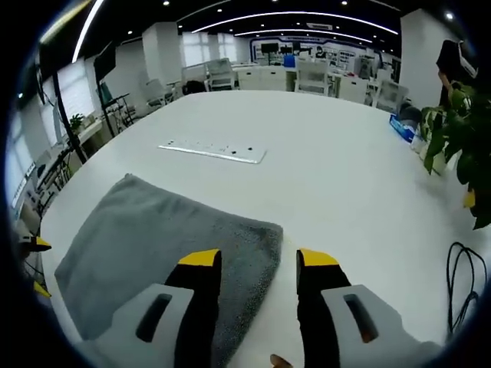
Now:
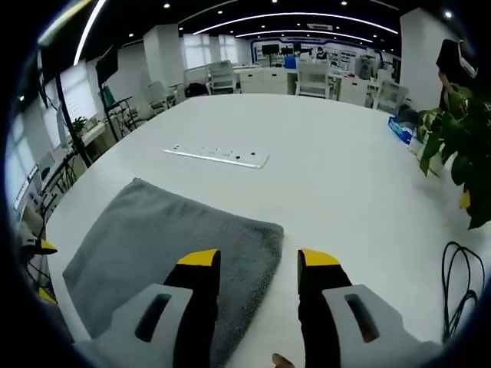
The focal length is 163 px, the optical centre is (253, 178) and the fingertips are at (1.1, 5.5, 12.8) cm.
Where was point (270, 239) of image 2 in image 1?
[268, 240]
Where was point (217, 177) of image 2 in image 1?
[212, 173]
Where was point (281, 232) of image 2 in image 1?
[280, 233]
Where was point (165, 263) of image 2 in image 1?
[157, 262]
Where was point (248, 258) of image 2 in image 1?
[244, 261]
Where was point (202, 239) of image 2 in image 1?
[194, 240]
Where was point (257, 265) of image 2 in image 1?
[254, 269]
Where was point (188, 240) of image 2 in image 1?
[179, 239]
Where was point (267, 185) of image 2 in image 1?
[264, 181]
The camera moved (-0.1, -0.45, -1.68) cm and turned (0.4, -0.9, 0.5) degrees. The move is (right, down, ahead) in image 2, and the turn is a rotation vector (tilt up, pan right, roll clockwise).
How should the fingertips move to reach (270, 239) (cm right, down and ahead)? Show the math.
In image 1: (268, 240)
Lens distortion: small
Without the rotation = (268, 240) rotated by (-0.4, 0.9, -0.5) degrees = (271, 241)
Disparity in y = 241 - 239 = 2 px, too small to triangulate
Depth by eye ≈ 20.0 cm
Right of the camera ≈ 2.2 cm
Down from the camera ≈ 7.9 cm
Offset = (right, down, depth) - fingertips = (2.2, 7.9, 20.0) - (1.1, 5.5, 12.8) = (1.1, 2.4, 7.2) cm
Between the fingers? no
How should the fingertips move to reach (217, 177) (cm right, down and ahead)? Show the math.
In image 1: (212, 173)
Lens distortion: small
Without the rotation = (212, 173) rotated by (-0.4, 0.9, -0.5) degrees = (215, 175)
Disparity in x = 215 - 217 = -2 px, too small to triangulate
Depth by eye ≈ 30.6 cm
Right of the camera = (x - centre x) * depth / focal length = (217 - 253) * 30.6 / 163 = -6.8 cm
Down from the camera = (y - centre y) * depth / focal length = (177 - 178) * 30.6 / 163 = -0.2 cm
Offset = (right, down, depth) - fingertips = (-6.8, -0.2, 30.6) - (1.1, 5.5, 12.8) = (-7.9, -5.7, 17.8) cm
Between the fingers? no
